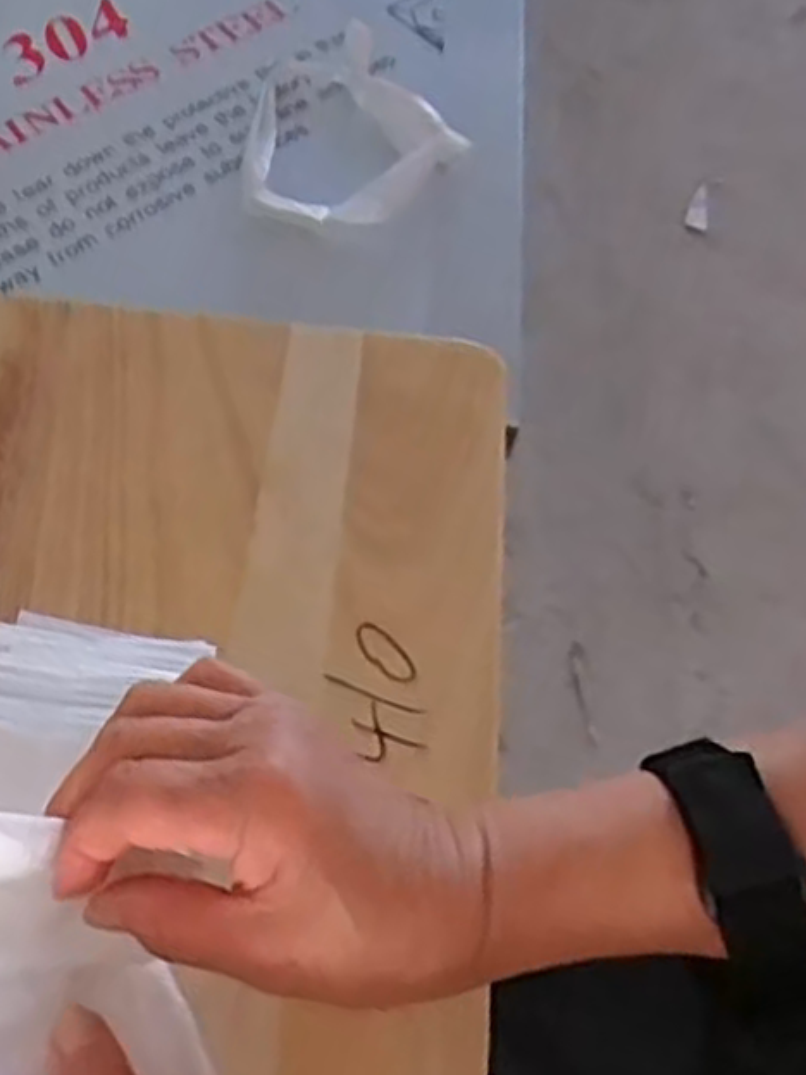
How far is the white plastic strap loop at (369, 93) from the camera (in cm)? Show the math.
Edge pixels: (260, 212), (401, 85)
Real size ≈ 11.6 cm
Size in pixels = √((401 − 260)² + (212 − 85)²) = 190 px
Focal length ≈ 1120 px
Distance = focal length × real size ÷ size in pixels = 1120 × 11.6 ÷ 190 = 68.4 cm
